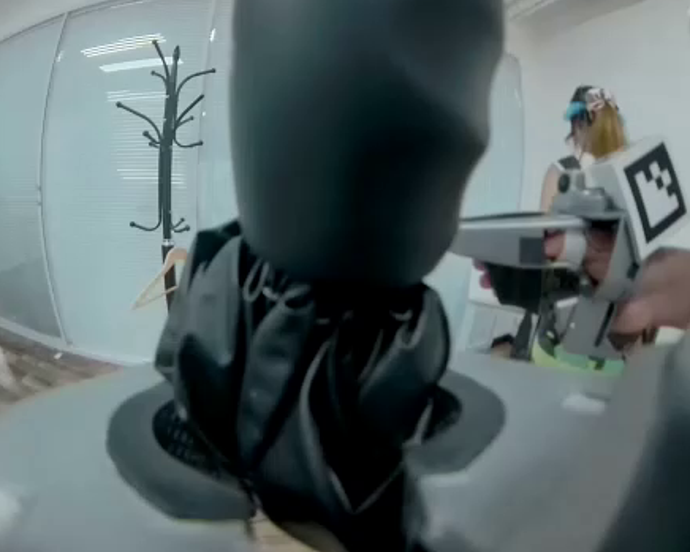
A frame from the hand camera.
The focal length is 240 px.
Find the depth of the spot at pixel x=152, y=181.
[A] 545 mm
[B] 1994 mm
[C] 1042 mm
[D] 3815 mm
C
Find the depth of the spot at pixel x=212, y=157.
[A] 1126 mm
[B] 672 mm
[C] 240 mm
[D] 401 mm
A
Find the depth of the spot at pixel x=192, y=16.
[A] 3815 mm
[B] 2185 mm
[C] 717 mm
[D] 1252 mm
C
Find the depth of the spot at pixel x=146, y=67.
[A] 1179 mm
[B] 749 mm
B
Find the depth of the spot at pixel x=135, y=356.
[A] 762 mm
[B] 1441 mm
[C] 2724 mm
B
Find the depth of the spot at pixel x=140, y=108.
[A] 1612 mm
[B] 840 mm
B
